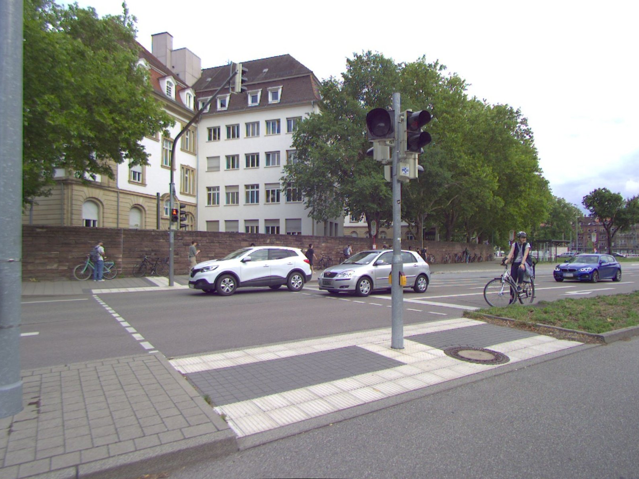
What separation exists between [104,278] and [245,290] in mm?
7565

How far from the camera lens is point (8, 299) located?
9.84ft

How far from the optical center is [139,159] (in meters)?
16.5

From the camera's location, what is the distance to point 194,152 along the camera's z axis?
42.0m

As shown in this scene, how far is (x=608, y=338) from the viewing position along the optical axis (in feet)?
20.4

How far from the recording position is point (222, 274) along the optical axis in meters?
13.0

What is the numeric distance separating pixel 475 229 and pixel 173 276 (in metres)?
47.7

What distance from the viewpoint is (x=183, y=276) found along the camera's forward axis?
18240 mm

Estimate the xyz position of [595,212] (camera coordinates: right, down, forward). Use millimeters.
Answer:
(44428, -4075, 65095)

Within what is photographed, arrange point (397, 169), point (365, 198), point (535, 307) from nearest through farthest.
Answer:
point (397, 169) < point (535, 307) < point (365, 198)

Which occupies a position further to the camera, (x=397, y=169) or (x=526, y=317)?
(x=526, y=317)

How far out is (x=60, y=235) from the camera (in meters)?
16.7

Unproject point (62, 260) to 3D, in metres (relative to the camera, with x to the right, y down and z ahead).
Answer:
(-11.23, 0.88, 16.77)

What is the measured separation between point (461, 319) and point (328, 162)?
26414 mm

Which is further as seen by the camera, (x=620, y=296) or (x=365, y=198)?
(x=365, y=198)

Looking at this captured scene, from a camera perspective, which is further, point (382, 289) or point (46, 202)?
point (46, 202)

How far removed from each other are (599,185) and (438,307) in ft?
227

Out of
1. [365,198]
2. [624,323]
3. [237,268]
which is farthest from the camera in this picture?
[365,198]

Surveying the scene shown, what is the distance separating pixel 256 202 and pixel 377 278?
28775mm

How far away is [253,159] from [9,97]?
38.2m

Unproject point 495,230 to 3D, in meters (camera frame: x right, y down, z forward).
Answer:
(29.35, -1.52, 67.03)

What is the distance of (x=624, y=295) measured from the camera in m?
10.6

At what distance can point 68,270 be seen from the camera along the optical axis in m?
16.9
